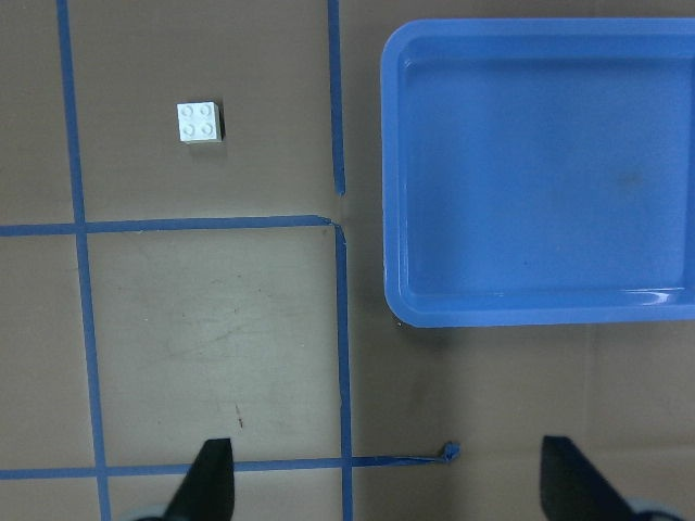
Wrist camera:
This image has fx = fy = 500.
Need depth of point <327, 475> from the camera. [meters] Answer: 0.501 m.
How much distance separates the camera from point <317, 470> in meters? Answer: 0.500 m.
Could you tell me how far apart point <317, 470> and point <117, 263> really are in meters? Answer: 0.279 m.
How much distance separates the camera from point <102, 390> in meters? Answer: 0.486 m.
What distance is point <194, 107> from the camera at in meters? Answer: 0.440 m.
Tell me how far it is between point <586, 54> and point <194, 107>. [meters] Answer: 0.357 m.
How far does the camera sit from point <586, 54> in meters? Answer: 0.460 m.
